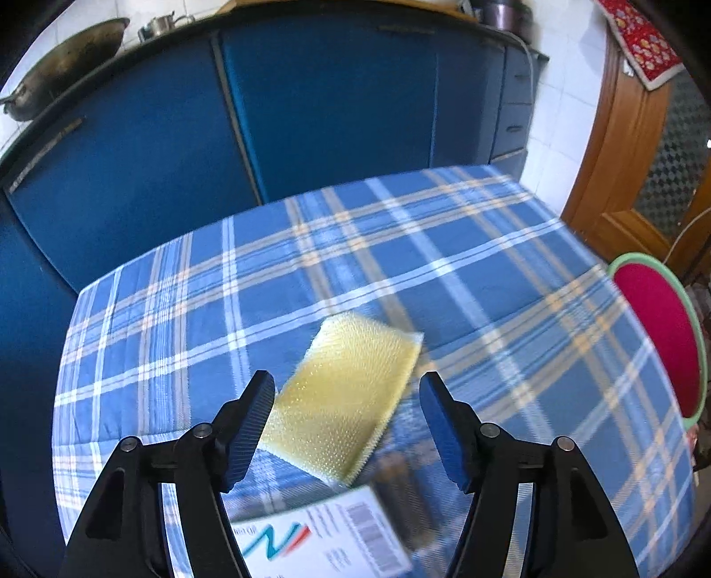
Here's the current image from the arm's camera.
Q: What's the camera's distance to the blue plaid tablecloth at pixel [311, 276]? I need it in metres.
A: Somewhere near 0.184 metres.
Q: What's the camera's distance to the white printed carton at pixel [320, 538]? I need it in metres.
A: Somewhere near 0.079 metres.
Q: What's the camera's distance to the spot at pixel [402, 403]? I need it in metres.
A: Somewhere near 0.130 metres.
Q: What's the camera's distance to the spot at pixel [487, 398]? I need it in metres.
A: Somewhere near 0.125 metres.
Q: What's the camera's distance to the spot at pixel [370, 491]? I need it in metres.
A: Somewhere near 0.093 metres.
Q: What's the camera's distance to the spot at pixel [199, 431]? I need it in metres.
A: Somewhere near 0.070 metres.
